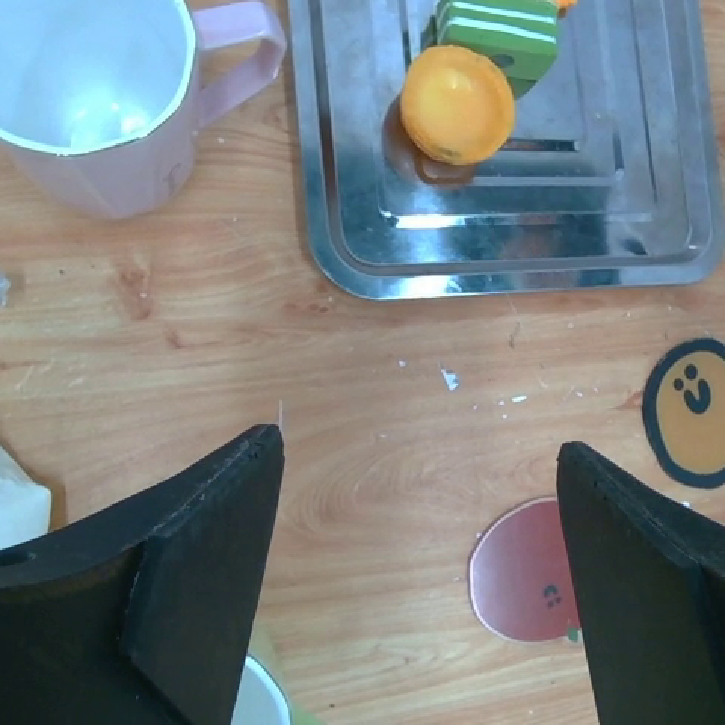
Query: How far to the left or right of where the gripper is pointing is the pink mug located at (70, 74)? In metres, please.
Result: The side-to-side move that centers the gripper on the pink mug located at (70, 74) is 0.163 metres left.
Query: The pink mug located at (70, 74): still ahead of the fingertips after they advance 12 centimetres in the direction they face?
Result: yep
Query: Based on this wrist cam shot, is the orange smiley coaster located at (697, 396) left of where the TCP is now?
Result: nope
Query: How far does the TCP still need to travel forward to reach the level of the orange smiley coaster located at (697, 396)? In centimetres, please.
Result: Along where the gripper points, the separation between its tips and the orange smiley coaster located at (697, 396) is 16.6 centimetres.
